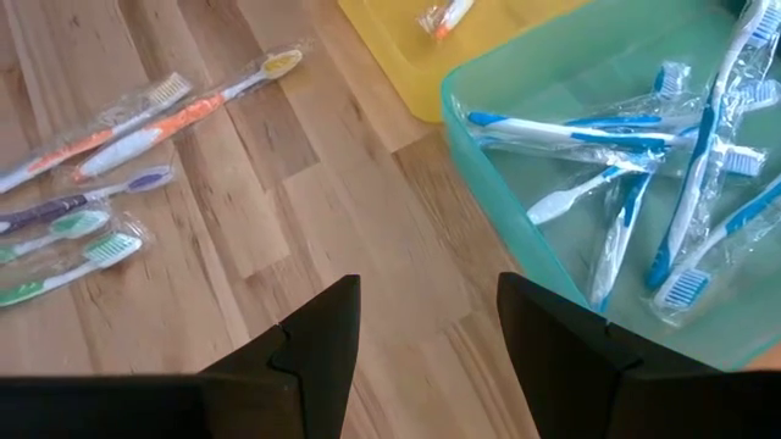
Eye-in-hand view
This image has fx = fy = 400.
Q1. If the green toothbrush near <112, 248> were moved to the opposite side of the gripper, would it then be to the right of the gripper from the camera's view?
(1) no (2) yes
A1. (2) yes

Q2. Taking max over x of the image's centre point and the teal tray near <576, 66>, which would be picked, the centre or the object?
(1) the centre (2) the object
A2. (2) the object

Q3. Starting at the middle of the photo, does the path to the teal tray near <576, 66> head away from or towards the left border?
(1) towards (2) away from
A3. (2) away from

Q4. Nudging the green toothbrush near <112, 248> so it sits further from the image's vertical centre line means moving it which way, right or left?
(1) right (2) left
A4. (2) left

